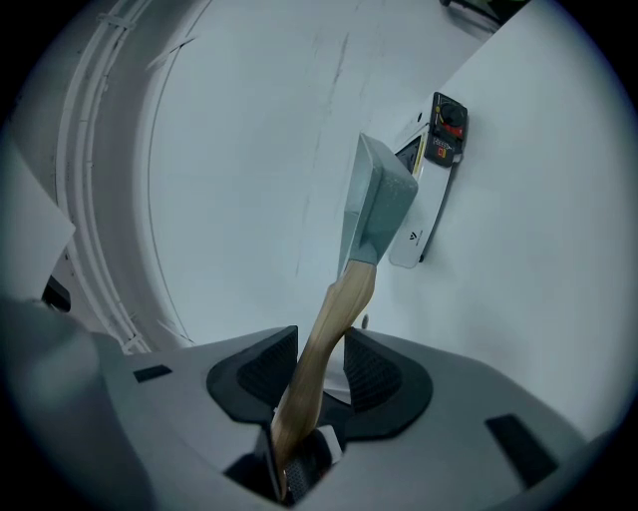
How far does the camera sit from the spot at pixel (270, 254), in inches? 24.8 inches
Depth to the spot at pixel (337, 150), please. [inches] 17.2 inches
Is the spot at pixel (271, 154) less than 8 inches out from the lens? no
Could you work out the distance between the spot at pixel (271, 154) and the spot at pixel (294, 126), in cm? 12.8 centimetres
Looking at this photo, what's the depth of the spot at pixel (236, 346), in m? 0.066 metres
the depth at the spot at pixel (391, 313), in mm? 365 millimetres
